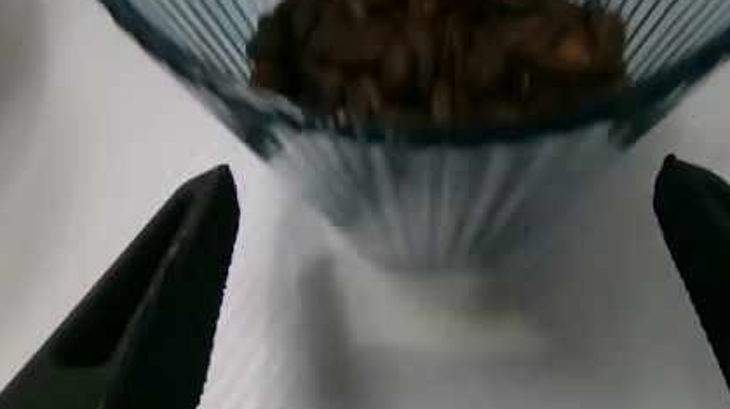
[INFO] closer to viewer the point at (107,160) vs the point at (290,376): point at (290,376)
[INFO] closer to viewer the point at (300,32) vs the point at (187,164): point at (300,32)
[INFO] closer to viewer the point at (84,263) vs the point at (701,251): point at (701,251)
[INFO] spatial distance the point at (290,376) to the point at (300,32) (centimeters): 8
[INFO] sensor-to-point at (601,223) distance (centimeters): 15
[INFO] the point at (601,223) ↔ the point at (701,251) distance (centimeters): 5
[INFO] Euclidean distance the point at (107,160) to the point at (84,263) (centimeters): 3
